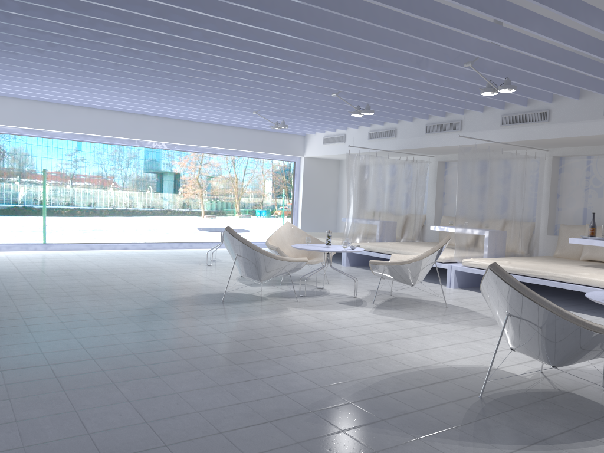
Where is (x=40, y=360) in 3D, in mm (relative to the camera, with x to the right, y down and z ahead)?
(-1590, 818, 3187)

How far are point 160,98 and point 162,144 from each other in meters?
2.11

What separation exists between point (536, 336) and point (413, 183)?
6731mm

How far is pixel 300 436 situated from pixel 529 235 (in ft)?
21.2

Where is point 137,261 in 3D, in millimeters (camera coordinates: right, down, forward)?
(-2534, 530, 8039)

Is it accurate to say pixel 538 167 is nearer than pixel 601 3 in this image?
No

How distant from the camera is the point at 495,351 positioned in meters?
2.93

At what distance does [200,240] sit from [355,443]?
10.2m

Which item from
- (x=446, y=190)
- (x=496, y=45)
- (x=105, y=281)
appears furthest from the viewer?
(x=446, y=190)

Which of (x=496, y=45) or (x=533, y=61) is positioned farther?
(x=533, y=61)

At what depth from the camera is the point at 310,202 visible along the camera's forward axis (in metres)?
11.6

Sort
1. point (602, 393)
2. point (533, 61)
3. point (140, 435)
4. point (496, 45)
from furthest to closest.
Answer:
point (533, 61), point (496, 45), point (602, 393), point (140, 435)

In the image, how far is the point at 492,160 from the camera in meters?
7.11

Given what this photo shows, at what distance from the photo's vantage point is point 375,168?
29.2ft

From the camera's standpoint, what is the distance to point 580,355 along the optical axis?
274 cm

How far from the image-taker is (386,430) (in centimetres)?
244

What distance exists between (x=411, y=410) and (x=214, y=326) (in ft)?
6.57

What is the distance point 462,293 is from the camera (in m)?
6.44

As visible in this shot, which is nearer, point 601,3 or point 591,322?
point 591,322

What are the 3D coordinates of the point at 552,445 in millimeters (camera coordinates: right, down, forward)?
(1135, 988, 2365)

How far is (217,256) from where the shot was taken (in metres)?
9.18

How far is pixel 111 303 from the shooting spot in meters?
4.91

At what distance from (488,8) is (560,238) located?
15.8 feet
